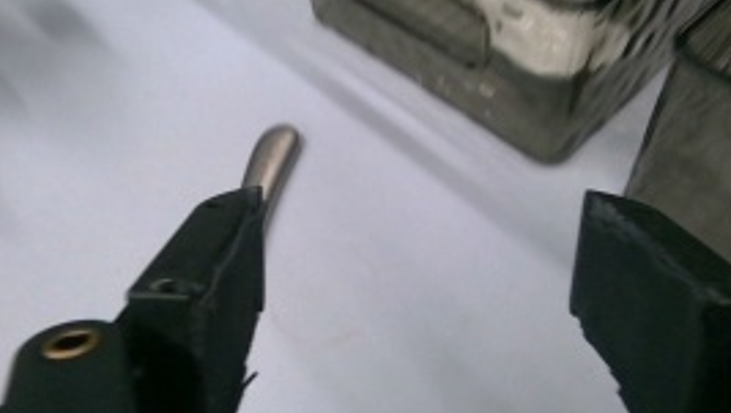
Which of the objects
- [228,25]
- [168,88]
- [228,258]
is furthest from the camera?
[228,25]

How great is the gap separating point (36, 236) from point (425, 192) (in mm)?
161

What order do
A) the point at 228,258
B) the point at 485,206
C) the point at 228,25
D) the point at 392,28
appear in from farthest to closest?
the point at 228,25 → the point at 392,28 → the point at 485,206 → the point at 228,258

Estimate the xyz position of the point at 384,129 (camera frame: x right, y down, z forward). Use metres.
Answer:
(0.008, -0.032, 0.250)

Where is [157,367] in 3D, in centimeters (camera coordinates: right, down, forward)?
(-2.4, 1.9, 6.9)

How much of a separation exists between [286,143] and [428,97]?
0.06 m

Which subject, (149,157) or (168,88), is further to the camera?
(168,88)

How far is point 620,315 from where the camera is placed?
0.09 metres

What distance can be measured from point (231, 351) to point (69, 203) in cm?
20.4

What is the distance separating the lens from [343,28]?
0.28 meters

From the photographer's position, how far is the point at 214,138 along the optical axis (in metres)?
0.26

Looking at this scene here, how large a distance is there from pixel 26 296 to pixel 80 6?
18.4 cm

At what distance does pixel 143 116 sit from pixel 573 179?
0.19 meters

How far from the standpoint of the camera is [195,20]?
1.018ft

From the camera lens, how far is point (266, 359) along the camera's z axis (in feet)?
0.66

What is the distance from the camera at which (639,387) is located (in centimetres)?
8.3

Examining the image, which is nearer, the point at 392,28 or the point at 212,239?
the point at 212,239

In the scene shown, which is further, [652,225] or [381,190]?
[381,190]

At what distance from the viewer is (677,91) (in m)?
0.16

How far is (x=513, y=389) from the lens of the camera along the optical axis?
0.606 feet

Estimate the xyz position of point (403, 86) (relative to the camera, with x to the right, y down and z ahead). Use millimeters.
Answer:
(17, -53, 262)

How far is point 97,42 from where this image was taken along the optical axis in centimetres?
31.2

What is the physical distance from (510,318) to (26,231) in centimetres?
19.8
